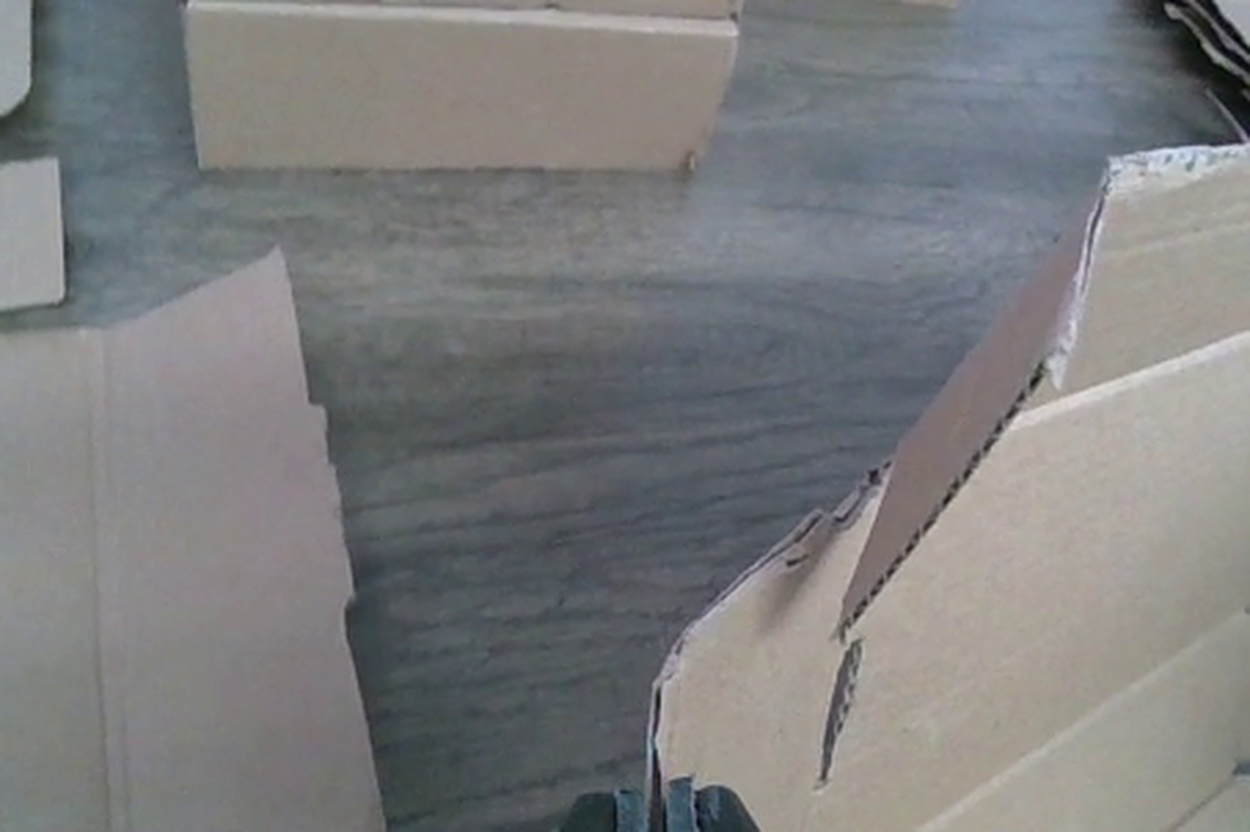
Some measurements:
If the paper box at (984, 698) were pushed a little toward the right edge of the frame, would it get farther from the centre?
Yes
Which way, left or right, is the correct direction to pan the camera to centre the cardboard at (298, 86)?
Left
